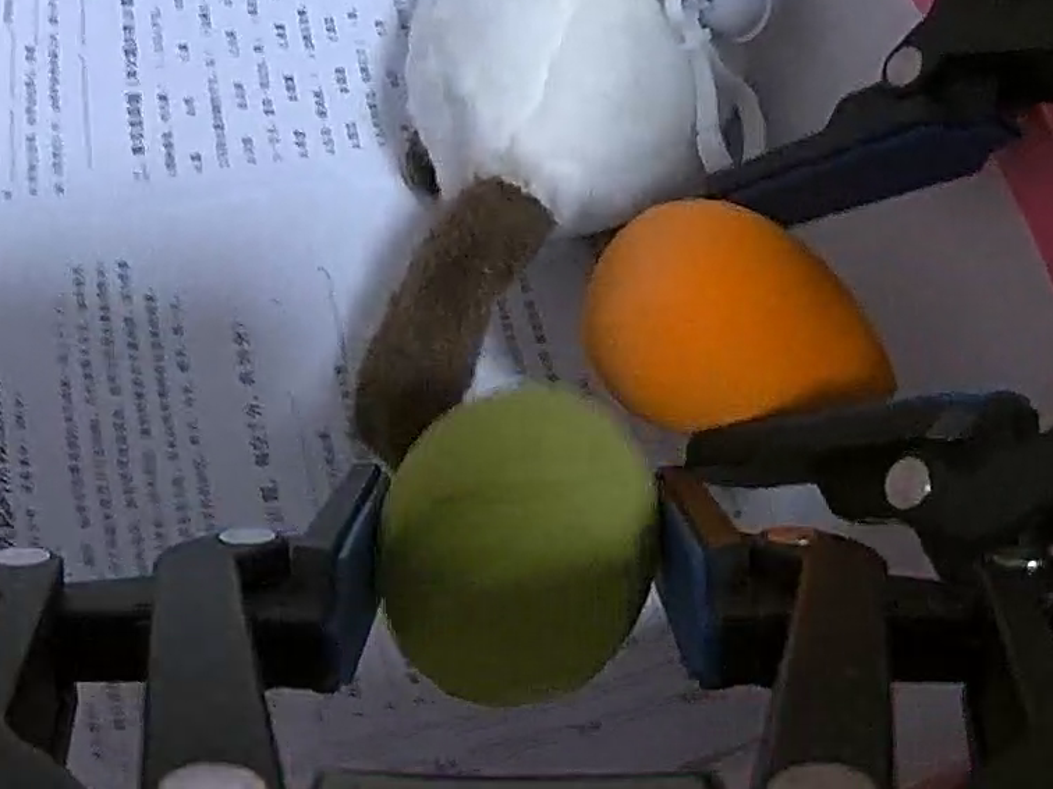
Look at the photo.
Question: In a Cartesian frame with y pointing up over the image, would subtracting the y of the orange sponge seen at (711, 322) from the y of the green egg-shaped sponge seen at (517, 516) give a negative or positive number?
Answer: negative

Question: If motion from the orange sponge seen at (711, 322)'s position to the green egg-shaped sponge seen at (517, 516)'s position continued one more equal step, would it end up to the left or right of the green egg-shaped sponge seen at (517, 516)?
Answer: left

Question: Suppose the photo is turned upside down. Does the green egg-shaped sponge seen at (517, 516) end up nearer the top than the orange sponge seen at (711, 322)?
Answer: yes

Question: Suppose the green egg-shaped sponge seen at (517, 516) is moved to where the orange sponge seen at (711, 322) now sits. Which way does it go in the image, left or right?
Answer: right

